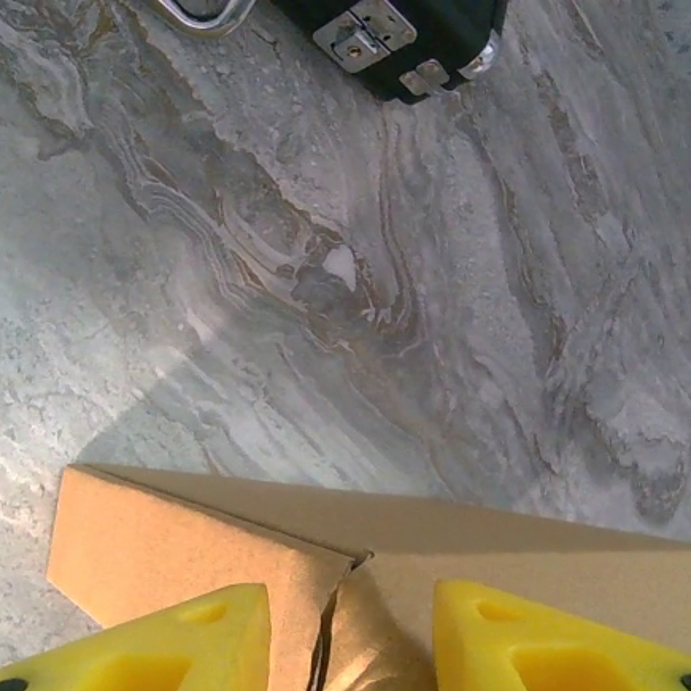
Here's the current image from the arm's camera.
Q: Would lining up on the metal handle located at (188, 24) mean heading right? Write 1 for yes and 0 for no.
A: 0
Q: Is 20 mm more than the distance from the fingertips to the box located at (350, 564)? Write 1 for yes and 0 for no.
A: 1
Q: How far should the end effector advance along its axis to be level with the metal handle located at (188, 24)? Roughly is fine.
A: 0.20 m.
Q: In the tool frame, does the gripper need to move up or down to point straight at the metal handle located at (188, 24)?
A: Up.
